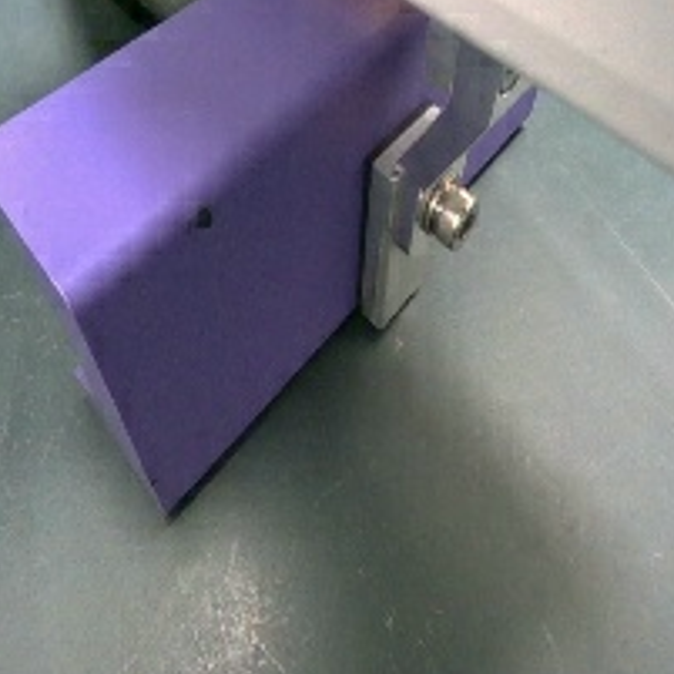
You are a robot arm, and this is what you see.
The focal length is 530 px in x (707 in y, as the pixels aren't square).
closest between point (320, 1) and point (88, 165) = Point (88, 165).
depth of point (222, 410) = 12.2 centimeters.
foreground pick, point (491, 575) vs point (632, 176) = Point (491, 575).
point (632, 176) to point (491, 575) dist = 11.6 centimeters.
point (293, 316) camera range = 12.7 centimeters.
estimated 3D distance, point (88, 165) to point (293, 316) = 5.4 centimeters.
